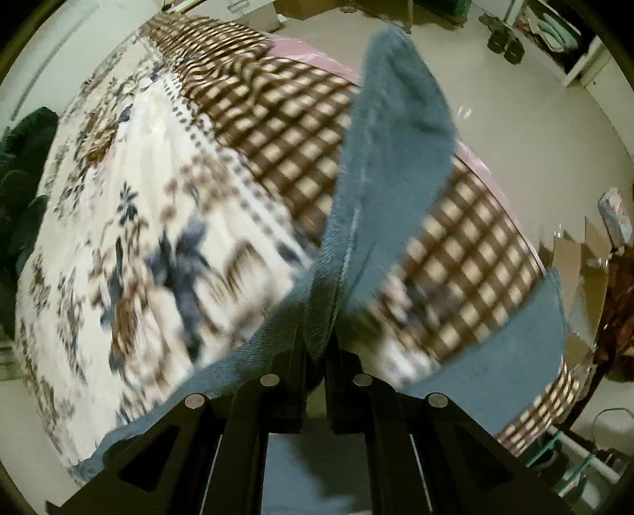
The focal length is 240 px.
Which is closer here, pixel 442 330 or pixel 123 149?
pixel 442 330

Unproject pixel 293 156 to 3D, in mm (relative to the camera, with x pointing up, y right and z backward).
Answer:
(138, -26, -278)

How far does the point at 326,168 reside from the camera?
27.0 centimetres

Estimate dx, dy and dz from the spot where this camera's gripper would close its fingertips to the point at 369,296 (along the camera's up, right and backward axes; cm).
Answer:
(0.7, 5.4, -11.2)

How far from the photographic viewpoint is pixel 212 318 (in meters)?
0.27

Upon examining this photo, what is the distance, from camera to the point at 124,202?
316 mm

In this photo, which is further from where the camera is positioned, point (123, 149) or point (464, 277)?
point (123, 149)

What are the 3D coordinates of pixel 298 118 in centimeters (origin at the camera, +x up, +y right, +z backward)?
(20.1, -2.2, -28.3)

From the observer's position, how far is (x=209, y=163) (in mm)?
298

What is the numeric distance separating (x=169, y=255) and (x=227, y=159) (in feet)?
0.50

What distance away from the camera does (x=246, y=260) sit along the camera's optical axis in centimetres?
27.2

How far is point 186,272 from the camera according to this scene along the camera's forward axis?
281 mm

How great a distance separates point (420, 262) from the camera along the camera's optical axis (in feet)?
0.80

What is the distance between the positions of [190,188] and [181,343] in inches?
8.32

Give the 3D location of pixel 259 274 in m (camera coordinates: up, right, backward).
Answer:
(-0.007, -0.063, -0.270)

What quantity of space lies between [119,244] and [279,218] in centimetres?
28.8

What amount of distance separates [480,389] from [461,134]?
35.3 centimetres

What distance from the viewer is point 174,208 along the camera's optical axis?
0.29 m

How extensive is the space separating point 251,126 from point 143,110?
1.122 ft

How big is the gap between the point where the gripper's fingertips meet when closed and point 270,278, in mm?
150

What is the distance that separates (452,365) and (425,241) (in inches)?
5.77

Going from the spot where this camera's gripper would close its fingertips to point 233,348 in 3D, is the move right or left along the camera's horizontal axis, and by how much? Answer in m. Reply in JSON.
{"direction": "left", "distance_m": 0.094}

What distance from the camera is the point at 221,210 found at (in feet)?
0.93

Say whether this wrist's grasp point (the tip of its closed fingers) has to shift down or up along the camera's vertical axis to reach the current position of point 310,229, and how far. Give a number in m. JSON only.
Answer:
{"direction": "up", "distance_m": 0.079}
